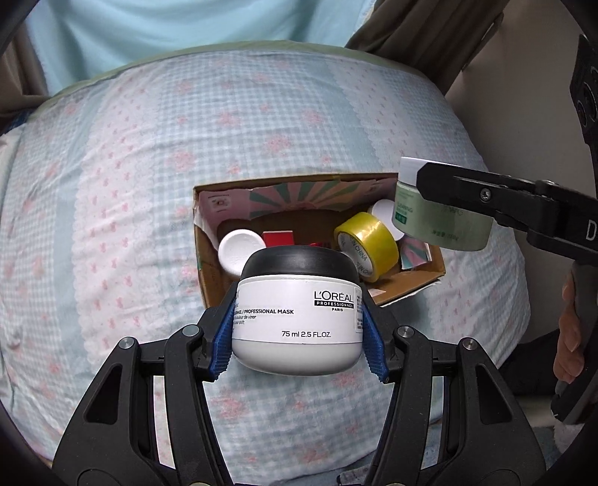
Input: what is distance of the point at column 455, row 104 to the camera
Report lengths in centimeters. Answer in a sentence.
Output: In this image, the depth of the point at column 455, row 104 is roughly 74.8 cm.
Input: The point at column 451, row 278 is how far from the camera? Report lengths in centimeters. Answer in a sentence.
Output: The distance between the lens and the point at column 451, row 278 is 39.8 cm.
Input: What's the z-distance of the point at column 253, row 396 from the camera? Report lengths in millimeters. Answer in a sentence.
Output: The depth of the point at column 253, row 396 is 259 mm.
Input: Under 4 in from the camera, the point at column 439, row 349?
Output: yes
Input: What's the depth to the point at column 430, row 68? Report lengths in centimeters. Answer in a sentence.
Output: In this image, the depth of the point at column 430, row 68 is roughly 69.6 cm.
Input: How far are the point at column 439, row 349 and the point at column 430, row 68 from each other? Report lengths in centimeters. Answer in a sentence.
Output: A string stretched from the point at column 439, row 349 to the point at column 430, row 68 would measure 110.8 cm.
